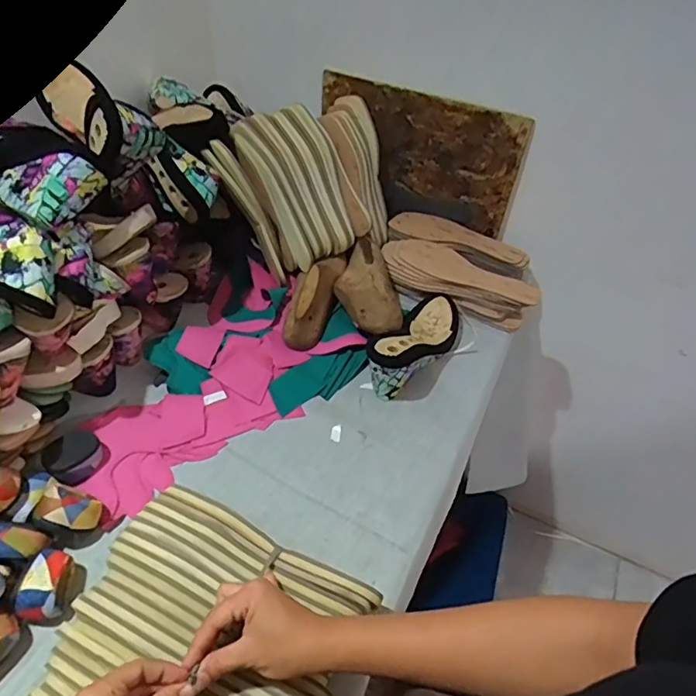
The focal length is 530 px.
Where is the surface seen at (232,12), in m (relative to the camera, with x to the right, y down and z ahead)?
(-0.194, -0.565, 0.898)

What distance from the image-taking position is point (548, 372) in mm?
1105

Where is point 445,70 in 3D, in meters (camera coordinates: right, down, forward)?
(0.141, -0.402, 0.771)

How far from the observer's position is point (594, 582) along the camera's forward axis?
4.388ft

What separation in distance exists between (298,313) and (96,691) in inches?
19.54

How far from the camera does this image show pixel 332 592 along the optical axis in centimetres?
49.4

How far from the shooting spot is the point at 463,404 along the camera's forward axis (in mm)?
738

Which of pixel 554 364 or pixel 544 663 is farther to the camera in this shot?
pixel 554 364

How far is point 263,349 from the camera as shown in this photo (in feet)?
2.510

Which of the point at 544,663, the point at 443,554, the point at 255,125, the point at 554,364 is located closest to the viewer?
the point at 544,663

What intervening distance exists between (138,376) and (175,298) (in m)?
0.120

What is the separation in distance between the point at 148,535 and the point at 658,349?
882mm

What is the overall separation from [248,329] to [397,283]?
0.255 meters

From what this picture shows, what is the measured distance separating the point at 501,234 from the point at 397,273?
8.43 inches

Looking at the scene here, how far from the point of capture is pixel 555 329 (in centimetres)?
102.2

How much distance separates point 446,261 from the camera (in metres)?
0.865

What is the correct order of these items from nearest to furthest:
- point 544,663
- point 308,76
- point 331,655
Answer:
point 544,663
point 331,655
point 308,76

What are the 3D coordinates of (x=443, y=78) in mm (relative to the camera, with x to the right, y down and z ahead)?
(144, -404, 801)

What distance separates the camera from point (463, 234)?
3.017ft

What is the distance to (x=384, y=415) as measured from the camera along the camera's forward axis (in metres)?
0.722

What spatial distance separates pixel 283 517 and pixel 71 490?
0.237m

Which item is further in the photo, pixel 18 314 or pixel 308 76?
pixel 308 76

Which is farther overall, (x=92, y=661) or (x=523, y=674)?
(x=92, y=661)
